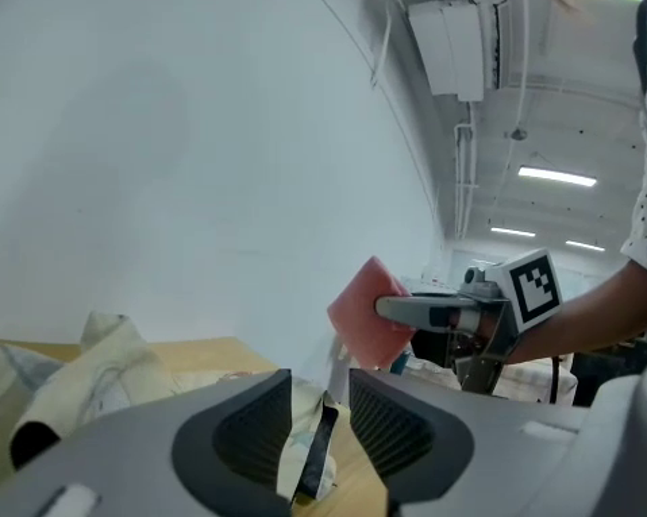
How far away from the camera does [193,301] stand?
420 mm

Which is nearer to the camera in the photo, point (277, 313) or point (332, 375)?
point (277, 313)

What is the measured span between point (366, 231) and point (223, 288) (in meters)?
0.774

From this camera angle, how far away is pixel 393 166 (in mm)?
1265

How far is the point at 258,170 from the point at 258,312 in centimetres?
40.0

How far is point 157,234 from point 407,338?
469 mm

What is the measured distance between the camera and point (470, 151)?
6.852 ft

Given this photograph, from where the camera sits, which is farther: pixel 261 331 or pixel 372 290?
pixel 261 331

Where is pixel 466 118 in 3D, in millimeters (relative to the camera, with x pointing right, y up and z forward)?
(1696, 1703, 1876)

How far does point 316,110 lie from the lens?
64.3 cm

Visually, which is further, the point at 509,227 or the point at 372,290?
the point at 509,227

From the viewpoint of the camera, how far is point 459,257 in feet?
14.051

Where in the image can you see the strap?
(316, 447)

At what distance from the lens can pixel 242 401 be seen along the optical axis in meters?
0.069

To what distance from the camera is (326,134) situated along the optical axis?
70.0 centimetres

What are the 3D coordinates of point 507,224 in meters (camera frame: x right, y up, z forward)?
(3.915, 0.771, 3.466)

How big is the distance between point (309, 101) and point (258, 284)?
2.084ft

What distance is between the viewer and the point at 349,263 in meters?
0.947
